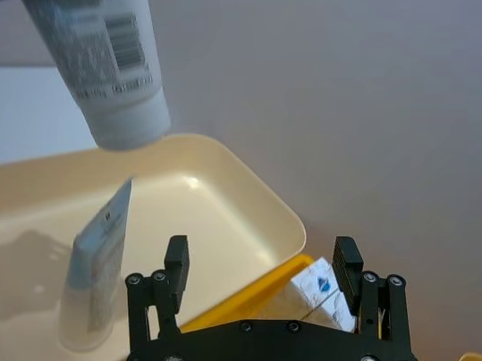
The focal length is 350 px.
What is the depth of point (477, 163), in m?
0.313
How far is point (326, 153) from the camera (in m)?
0.421
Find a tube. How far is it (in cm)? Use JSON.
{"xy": [90, 15], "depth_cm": 15.5}
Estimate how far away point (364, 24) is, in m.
0.358
